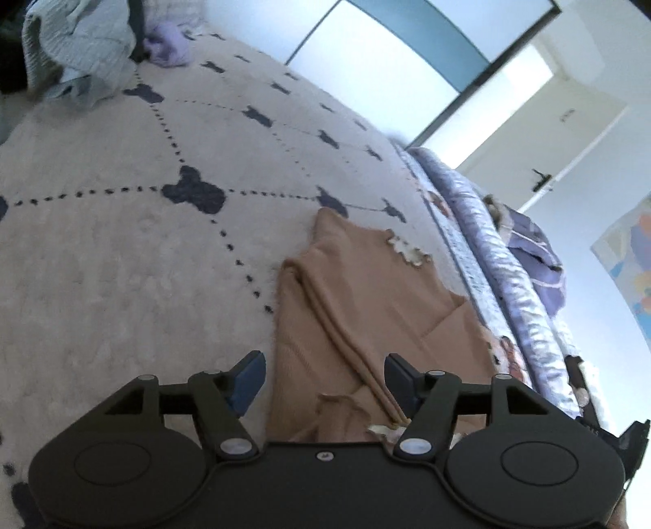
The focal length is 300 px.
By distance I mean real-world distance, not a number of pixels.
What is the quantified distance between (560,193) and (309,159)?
6.545ft

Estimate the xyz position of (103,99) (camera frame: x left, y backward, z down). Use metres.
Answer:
(0.262, -0.231, -0.219)

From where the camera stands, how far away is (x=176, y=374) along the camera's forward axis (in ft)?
0.492

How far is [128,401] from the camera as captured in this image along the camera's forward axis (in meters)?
0.075

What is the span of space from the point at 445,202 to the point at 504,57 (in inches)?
48.67

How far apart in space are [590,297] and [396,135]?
59.85 inches

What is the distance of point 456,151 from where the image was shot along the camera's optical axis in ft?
8.417

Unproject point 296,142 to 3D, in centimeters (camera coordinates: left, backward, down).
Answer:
(5.4, -48.1, -24.8)

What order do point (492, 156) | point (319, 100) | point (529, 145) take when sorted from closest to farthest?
point (319, 100)
point (529, 145)
point (492, 156)

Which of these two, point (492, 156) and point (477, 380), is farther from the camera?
point (492, 156)

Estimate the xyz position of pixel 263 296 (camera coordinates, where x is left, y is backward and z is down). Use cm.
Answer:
(4.9, -22.8, 0.8)

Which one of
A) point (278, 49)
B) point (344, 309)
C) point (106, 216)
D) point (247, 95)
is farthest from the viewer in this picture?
point (278, 49)

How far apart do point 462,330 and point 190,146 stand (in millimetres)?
417

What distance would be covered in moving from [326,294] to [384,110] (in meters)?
1.646

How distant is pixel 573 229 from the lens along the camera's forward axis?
1.478 metres

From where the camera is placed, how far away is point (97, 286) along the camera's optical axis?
0.472ft

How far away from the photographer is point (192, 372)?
157 millimetres

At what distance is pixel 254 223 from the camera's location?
0.274m

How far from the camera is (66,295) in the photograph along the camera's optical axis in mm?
127

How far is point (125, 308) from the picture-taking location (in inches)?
5.92

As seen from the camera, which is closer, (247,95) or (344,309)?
(344,309)

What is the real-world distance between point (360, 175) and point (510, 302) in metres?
0.485

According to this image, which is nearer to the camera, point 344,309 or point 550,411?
point 550,411
